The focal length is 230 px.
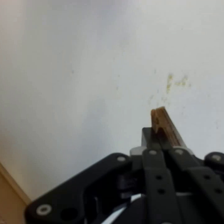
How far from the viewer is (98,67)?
10.47 inches

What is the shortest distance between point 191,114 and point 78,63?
14.4 centimetres

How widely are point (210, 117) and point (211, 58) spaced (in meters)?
0.07

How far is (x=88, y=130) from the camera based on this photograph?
292mm

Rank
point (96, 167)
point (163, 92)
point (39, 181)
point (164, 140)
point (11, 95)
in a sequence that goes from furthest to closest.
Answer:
point (39, 181) > point (11, 95) > point (163, 92) > point (164, 140) > point (96, 167)

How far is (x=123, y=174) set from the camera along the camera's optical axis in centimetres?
11.7

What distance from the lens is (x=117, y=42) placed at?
0.25m

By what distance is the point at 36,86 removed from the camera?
287 mm

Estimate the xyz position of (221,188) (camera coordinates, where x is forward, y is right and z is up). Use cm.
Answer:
(9.0, 4.4, -3.0)

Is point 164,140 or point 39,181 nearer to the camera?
point 164,140

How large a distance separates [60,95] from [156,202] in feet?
0.74

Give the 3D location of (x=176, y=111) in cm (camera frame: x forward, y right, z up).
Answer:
(26.4, 7.5, 0.0)

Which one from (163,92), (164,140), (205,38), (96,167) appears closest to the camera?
(96,167)

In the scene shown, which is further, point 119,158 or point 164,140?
point 164,140

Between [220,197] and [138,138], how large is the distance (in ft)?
0.65

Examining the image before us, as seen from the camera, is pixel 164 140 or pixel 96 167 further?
pixel 164 140

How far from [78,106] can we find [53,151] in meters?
0.08

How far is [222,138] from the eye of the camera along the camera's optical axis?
0.26 metres

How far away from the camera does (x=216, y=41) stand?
235 mm

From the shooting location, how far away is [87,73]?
27.0 centimetres

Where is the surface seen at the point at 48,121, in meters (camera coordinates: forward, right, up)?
(0.299, -0.083, -0.012)

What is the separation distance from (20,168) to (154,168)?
0.28 metres

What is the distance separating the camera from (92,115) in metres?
0.28
